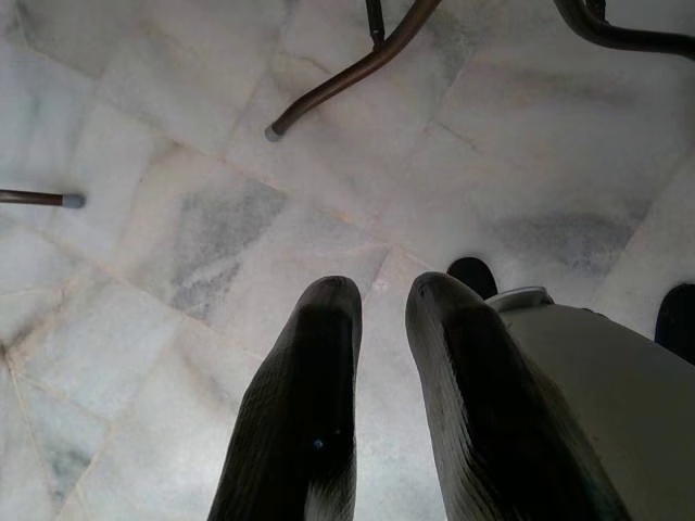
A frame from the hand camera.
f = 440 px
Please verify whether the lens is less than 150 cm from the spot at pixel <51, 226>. Yes
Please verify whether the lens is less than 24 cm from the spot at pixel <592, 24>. No
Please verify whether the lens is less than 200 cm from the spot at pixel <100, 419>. Yes
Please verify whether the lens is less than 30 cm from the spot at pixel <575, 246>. No
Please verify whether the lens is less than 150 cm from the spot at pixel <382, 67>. Yes
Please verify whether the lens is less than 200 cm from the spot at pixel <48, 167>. Yes
